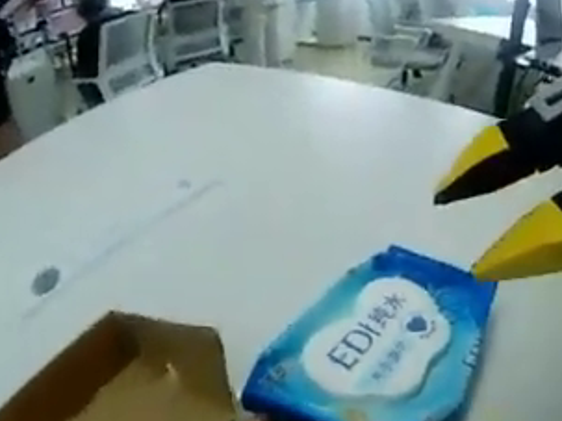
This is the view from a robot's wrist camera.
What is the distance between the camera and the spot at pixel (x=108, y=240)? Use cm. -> 42.3 cm
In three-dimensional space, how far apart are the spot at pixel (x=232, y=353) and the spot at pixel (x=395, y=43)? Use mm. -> 2824 mm
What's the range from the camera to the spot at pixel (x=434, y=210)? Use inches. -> 15.8 in
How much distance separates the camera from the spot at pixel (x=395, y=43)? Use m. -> 2.621 m
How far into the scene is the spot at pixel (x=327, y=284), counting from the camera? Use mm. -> 329 mm
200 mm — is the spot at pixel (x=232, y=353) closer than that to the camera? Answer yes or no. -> no
